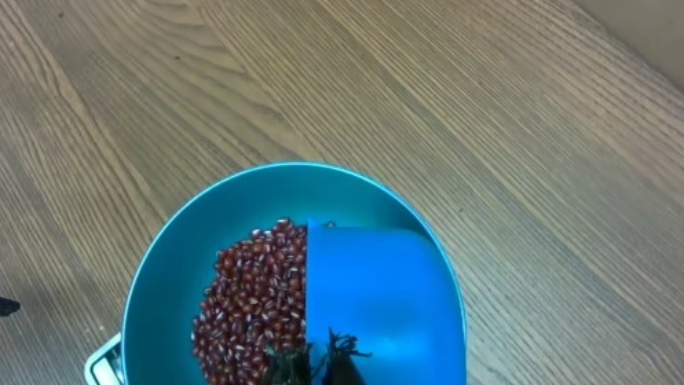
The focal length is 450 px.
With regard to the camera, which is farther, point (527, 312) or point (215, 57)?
point (215, 57)

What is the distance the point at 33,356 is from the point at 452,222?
0.318 m

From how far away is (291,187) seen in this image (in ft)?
0.831

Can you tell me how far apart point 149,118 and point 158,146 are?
27 mm

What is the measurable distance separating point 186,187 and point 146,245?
53mm

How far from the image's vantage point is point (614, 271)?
0.316m

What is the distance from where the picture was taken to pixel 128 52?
38.3 centimetres

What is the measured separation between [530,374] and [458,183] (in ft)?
0.459

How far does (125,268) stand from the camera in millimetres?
324

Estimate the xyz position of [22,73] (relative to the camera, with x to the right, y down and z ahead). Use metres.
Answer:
(-0.280, -0.104, 0.381)

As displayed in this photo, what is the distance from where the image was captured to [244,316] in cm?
25.9

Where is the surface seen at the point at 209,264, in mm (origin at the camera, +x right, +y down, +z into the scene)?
(-81, 44, 268)

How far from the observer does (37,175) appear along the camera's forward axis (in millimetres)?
350

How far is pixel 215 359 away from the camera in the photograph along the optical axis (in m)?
0.253

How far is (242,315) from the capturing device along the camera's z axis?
0.259 meters

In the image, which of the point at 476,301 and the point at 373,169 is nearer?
the point at 476,301

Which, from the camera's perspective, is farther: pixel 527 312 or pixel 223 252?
pixel 527 312

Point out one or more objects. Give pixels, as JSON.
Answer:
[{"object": "small blue plastic scoop", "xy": [384, 293]}]
